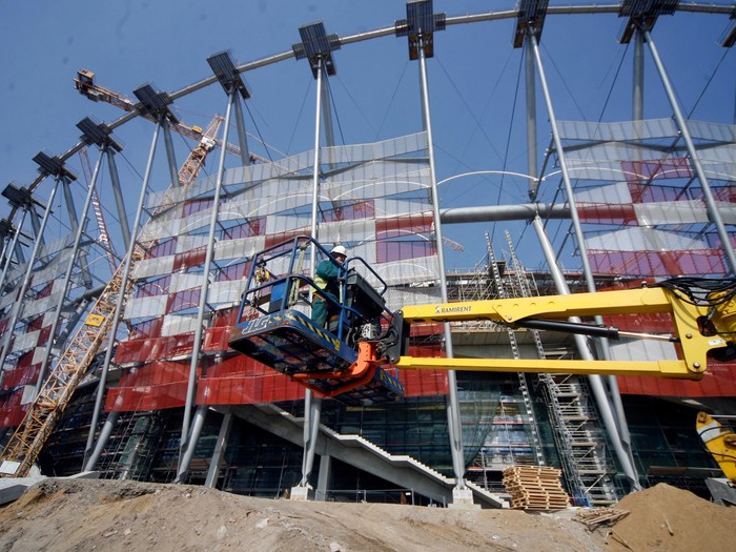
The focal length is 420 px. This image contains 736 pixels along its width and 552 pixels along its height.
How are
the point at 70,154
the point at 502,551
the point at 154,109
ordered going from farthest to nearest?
the point at 70,154
the point at 154,109
the point at 502,551

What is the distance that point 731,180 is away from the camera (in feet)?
71.6

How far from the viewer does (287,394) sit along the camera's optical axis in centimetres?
1907

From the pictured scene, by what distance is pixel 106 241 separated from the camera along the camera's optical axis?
126 ft

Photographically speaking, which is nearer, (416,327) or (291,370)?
(291,370)

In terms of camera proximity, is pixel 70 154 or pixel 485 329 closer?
pixel 485 329

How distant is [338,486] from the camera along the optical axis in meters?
20.9

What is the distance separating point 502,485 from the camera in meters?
19.9

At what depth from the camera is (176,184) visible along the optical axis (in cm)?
3026

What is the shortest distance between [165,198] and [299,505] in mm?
25226

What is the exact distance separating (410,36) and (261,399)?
22.5m

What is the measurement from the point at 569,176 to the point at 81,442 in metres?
36.6

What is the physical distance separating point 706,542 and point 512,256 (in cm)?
1939

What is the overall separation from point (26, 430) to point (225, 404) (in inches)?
603

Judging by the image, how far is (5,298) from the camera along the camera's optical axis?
1518 inches

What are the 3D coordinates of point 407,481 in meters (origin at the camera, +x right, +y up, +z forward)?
(1.73, -9.09, 18.67)

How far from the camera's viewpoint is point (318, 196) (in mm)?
22755

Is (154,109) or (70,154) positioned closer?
(154,109)

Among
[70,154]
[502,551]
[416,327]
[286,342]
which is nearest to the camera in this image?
[286,342]

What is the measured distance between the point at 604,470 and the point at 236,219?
22.7 m

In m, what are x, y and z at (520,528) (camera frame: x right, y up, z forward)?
(3.36, -5.56, 9.34)

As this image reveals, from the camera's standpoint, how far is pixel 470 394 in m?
22.4

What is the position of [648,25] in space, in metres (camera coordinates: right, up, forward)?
(15.56, 13.92, 23.75)
